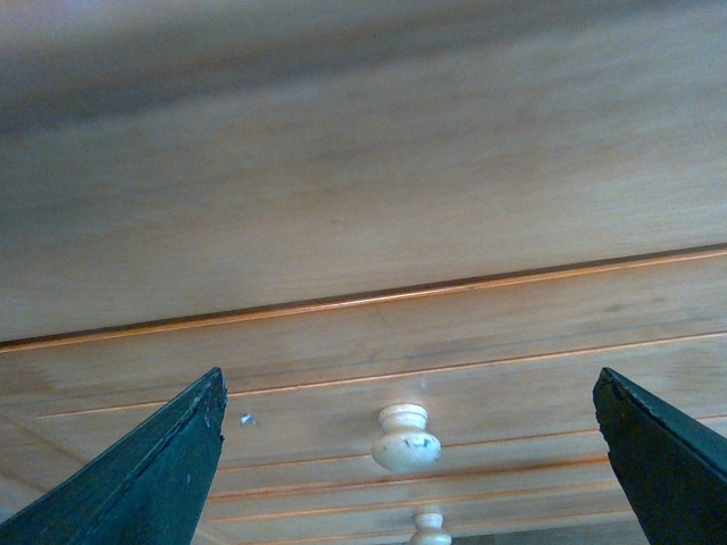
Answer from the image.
range to the knob near (407, 436) - 15.7 centimetres
camera proximity the point at (654, 443) vs the point at (243, 488) - the point at (654, 443)
farther item, the point at (494, 301) vs the point at (184, 161) - the point at (494, 301)
the point at (688, 516) z distance from camera - 7.4 centimetres
